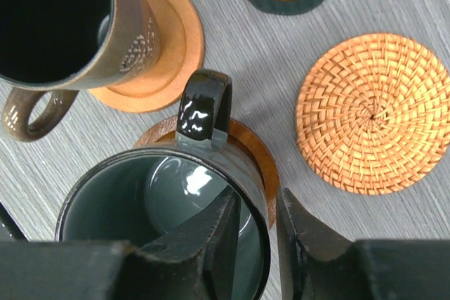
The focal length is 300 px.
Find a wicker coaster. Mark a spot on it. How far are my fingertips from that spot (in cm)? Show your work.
Where the fingertips would meet: at (255, 192), depth ≈ 14.9 cm
Wicker coaster: at (376, 111), depth ≈ 20.1 cm
Ahead = object depth − fingertip depth = 20.1 − 14.9 = 5.2 cm
Right of the fingertips ≈ 8.0 cm
Down from the fingertips ≈ -4.8 cm
Total distance = √(ahead² + right² + down²) = √(5.2² + 8.0² + (-4.8)²) = 10.7 cm
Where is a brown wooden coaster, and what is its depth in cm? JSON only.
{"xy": [144, 95], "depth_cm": 20.2}
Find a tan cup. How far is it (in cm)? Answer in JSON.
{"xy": [62, 41], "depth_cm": 16.1}
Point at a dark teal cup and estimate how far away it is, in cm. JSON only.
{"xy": [155, 184], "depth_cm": 20.1}
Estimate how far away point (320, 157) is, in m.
0.208
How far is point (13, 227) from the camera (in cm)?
22.9
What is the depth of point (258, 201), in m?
0.132
